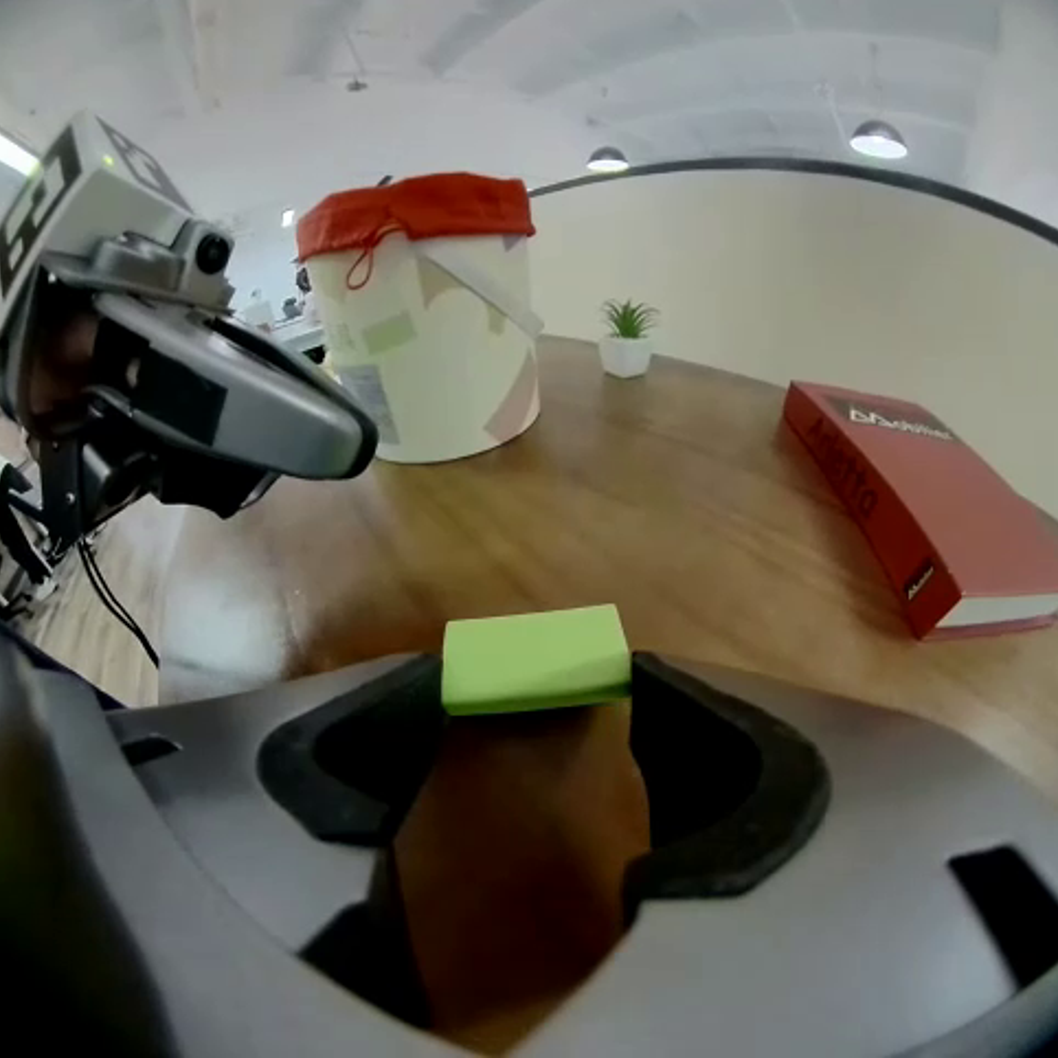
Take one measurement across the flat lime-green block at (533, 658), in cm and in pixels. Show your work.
Physical span ≈ 3.0 cm
Endpoints: (528, 612), (539, 711)
Span in the image = √((539 − 528)² + (711 − 612)²) = 100 px
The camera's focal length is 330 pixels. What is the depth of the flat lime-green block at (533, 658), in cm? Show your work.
Depth = focal length × physical span / span in the image = 330 × 3.0 / 100 = 9.9 cm
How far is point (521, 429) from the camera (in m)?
0.281
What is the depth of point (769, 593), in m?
0.138
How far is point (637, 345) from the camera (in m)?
0.361
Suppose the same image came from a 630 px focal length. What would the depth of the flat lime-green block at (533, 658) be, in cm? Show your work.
Depth = focal length × physical span / span in the image = 630 × 3.0 / 100 = 18.9 cm
